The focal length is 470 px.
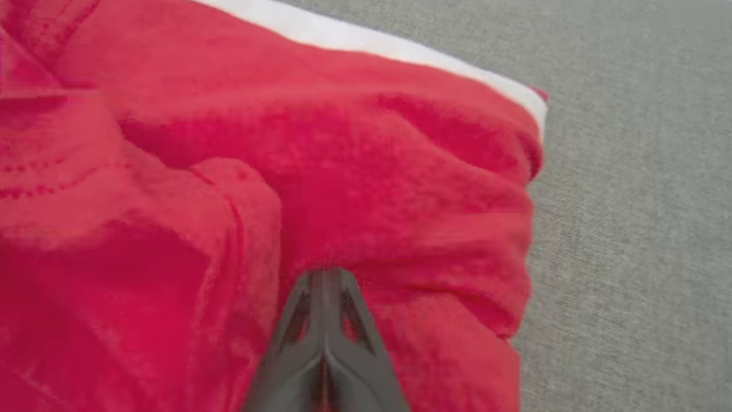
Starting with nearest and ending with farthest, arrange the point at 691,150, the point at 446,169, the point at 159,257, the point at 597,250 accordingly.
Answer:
the point at 159,257
the point at 446,169
the point at 597,250
the point at 691,150

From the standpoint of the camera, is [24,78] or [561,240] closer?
[24,78]

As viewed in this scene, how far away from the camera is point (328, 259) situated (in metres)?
0.114

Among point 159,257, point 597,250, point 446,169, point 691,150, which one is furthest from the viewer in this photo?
point 691,150

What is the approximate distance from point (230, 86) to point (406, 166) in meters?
0.052

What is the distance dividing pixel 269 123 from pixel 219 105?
0.014 metres

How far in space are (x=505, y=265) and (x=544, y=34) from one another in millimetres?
140

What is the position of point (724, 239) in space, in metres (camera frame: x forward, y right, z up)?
(0.161, 0.122, -0.011)

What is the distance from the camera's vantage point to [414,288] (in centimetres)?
11.5

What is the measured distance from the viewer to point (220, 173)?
11.1cm

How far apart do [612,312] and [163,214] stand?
0.426 feet

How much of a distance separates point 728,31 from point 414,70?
19.5 centimetres

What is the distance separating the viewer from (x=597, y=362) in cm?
13.3

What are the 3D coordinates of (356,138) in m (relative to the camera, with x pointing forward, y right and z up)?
(0.117, -0.003, 0.016)

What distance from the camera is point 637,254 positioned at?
0.154 meters

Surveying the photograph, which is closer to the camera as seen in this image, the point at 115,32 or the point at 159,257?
the point at 159,257

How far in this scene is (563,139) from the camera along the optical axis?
0.180 m

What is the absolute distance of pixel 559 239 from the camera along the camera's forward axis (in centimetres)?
15.5

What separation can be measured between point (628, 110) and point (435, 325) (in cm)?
13.6

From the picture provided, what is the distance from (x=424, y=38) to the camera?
0.206 m

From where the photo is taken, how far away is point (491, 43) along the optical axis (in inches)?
8.26

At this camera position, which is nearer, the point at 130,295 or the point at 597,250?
the point at 130,295

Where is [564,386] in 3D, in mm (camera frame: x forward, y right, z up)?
(128, 56, -51)
